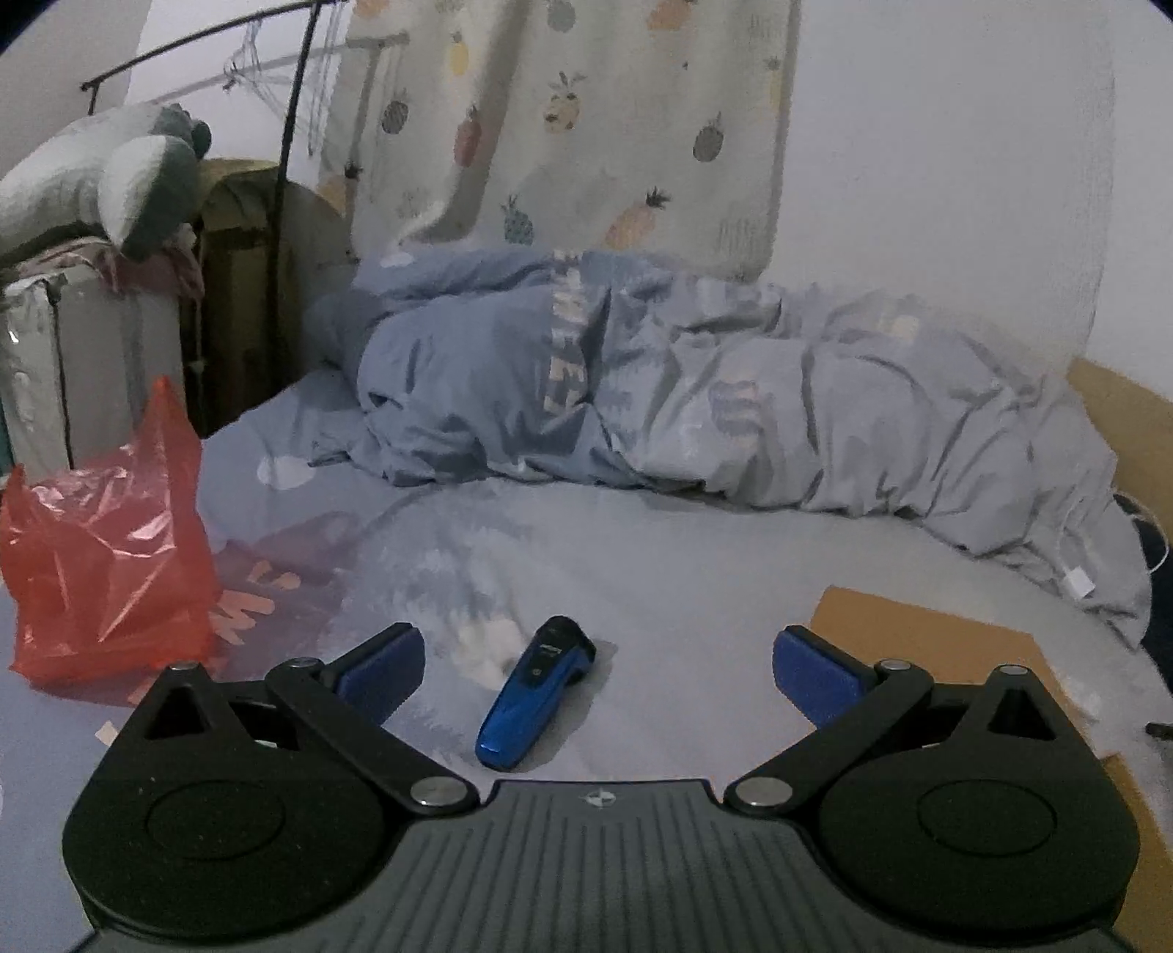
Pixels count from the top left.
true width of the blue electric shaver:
4.2 cm
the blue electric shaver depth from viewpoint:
35.5 cm
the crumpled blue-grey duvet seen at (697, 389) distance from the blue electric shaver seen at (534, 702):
50.8 cm
